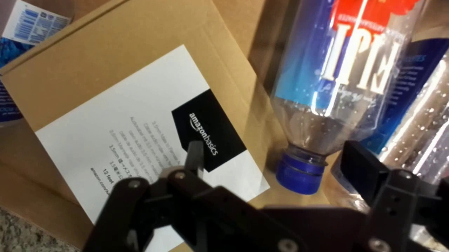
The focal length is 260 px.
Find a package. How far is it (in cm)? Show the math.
Position in the image: (151, 98)
Endpoints: (71, 189), (255, 80)
Size in the image = sqrt((255 - 71)^2 + (189 - 80)^2) = 214 px
True size ≈ 17.0 cm
Distance from the camera = focal length * true size / size in the image = 260 * 17.0 / 214 = 20.7 cm
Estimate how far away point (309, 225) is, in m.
0.087
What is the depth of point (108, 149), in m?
0.203
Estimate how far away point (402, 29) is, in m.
0.156
